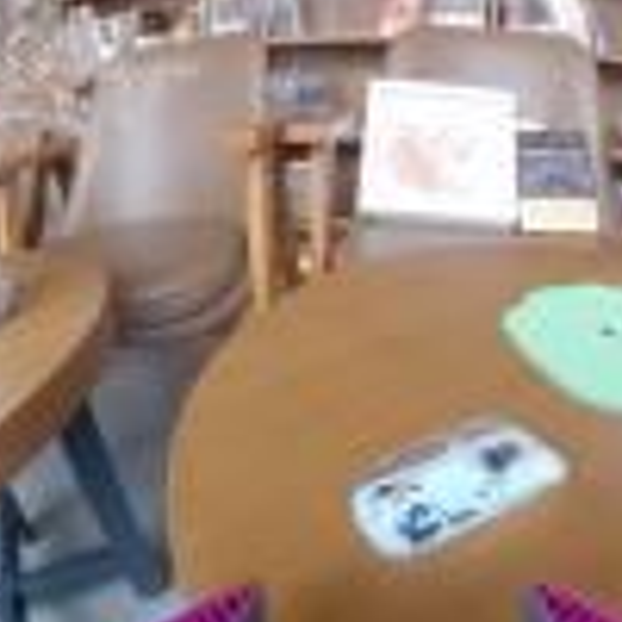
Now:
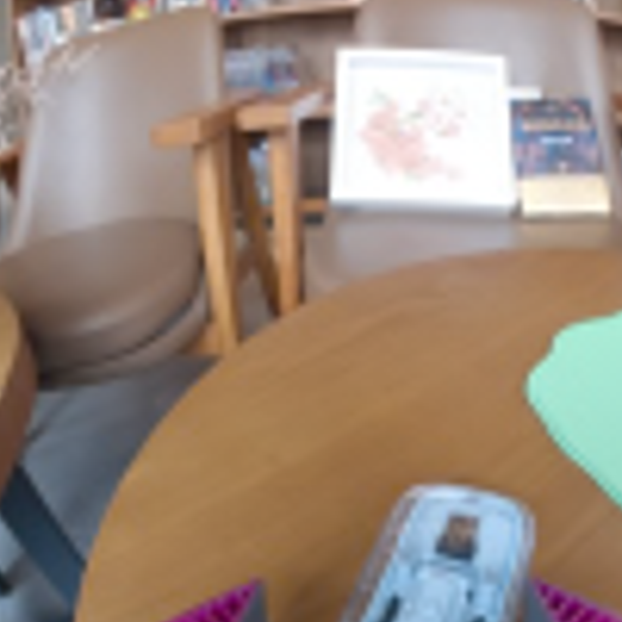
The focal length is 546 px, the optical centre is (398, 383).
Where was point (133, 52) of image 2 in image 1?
[187, 65]
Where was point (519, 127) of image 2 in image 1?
[522, 155]
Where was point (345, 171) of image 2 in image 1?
[371, 185]
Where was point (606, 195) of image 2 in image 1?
[595, 217]
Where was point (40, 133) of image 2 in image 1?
[96, 134]
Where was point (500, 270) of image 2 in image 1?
[492, 255]
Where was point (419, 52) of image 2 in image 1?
[440, 87]
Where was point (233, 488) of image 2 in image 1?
[294, 364]
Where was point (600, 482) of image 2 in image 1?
[549, 373]
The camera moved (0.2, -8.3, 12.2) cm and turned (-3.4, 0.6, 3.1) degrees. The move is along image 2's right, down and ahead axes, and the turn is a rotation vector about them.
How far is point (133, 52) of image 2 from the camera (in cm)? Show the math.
In image 1: (187, 65)
Lens distortion: too large to triangulate
Depth ≈ 81.8 cm
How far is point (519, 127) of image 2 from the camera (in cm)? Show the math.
In image 1: (522, 155)
Lens distortion: too large to triangulate
Depth ≈ 81.8 cm
